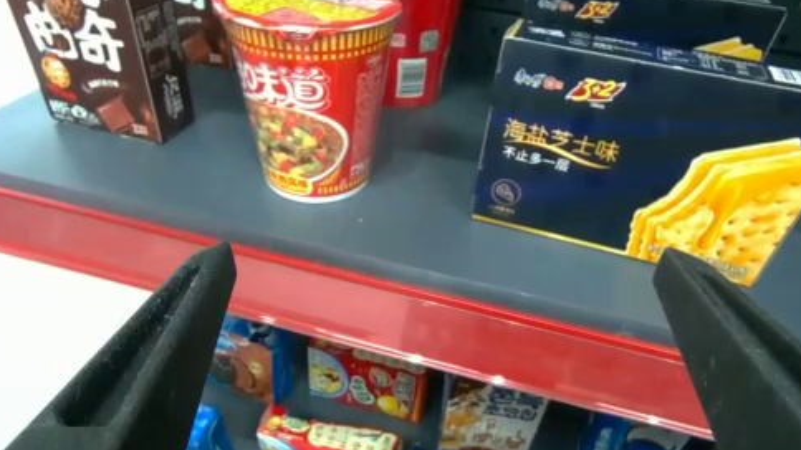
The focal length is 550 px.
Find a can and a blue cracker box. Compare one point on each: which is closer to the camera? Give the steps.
Can: at (422, 38), depth: about 38.3 cm
Blue cracker box: at (661, 148), depth: about 26.4 cm
Comparison: 26.4 < 38.3
Closer: blue cracker box
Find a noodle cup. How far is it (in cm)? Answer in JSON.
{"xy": [308, 33], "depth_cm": 25.1}
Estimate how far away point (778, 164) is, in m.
0.25
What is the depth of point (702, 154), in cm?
26.0
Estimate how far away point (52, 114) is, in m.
0.37
